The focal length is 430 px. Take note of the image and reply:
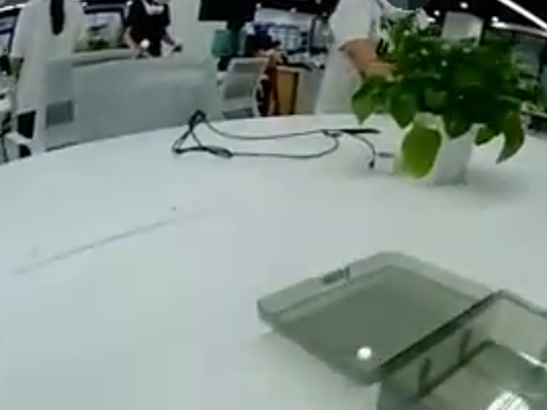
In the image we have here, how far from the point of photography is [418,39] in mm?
733

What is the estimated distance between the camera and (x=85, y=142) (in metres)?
1.046

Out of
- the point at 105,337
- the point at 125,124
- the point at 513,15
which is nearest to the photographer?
the point at 105,337

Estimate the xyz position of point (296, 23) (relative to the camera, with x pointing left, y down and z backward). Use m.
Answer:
(-0.143, -2.416, -5.426)

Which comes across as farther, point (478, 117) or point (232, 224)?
point (478, 117)

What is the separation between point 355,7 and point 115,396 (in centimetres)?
160.6

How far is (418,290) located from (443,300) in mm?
25

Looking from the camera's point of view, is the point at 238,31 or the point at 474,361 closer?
the point at 474,361

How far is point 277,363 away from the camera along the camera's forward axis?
29.8cm

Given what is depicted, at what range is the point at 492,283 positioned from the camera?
1.357 ft

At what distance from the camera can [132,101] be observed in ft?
3.752

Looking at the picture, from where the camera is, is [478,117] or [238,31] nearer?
[478,117]

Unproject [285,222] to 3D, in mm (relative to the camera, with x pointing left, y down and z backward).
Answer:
(-16, 22, -548)

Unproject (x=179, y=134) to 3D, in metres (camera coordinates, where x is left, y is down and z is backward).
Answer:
(0.245, -0.184, -1.079)

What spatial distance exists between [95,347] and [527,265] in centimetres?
48.0

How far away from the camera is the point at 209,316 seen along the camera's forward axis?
1.159 ft

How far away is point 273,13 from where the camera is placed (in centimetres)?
535.9

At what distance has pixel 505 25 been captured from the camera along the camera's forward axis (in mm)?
4643

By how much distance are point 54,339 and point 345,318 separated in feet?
0.808

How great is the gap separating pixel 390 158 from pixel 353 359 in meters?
0.699

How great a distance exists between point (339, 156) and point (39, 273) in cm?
62.6

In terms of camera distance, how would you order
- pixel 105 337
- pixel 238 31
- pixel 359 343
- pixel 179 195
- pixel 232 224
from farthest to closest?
pixel 238 31 > pixel 179 195 > pixel 232 224 > pixel 105 337 > pixel 359 343

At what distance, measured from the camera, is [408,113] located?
718 mm
